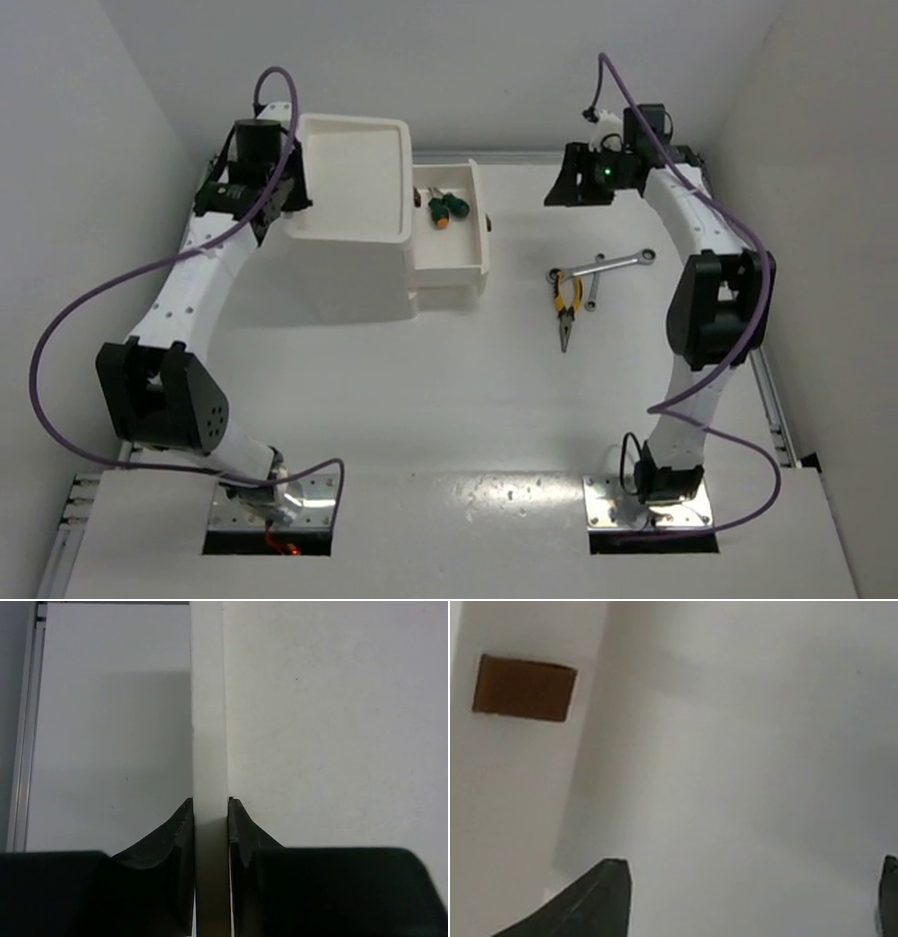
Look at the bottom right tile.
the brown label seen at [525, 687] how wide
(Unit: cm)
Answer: Approximately 2.1 centimeters.
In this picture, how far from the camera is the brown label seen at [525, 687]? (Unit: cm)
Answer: Approximately 25.7 centimeters.
